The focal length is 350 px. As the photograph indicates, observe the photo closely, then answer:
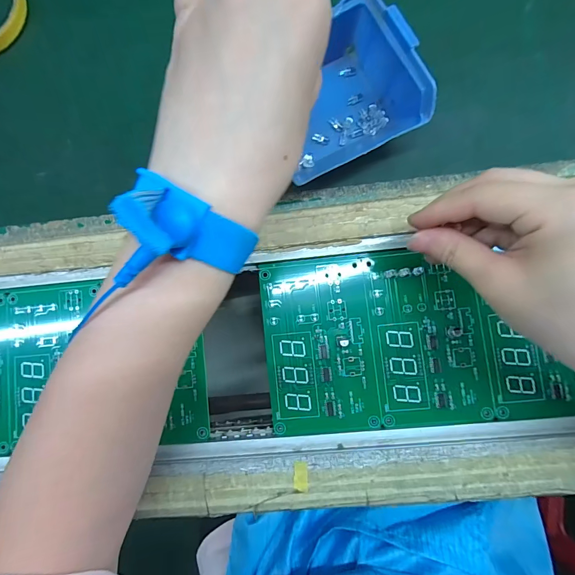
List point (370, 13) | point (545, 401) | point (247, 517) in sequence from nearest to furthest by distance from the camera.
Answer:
point (370, 13), point (545, 401), point (247, 517)

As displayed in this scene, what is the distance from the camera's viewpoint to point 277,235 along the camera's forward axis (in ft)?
0.84

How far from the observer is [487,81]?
0.28 meters

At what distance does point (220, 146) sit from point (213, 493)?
0.22m

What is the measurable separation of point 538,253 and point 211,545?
0.45 meters

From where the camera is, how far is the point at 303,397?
0.25 m

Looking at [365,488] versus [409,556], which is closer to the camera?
[365,488]

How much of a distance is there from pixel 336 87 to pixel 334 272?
0.458 feet

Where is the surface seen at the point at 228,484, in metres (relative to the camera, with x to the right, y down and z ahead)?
(-0.042, 0.136, 0.235)

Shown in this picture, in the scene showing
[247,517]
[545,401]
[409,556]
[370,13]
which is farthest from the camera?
[247,517]

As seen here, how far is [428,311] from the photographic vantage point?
10.37 inches

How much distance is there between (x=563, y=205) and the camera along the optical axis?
16.5 cm

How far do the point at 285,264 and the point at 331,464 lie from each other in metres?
0.14

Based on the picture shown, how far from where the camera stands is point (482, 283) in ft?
0.66

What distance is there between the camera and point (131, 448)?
16.4cm

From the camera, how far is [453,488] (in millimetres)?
240

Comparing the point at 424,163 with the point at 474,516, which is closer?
the point at 424,163

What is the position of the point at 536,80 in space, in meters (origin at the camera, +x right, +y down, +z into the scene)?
(0.179, -0.151, 0.276)

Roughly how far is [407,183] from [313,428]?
189mm

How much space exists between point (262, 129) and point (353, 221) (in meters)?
0.14

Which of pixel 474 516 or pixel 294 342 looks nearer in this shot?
pixel 294 342

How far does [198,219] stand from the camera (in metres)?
0.12

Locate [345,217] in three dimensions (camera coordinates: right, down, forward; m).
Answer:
(0.041, -0.051, 0.260)
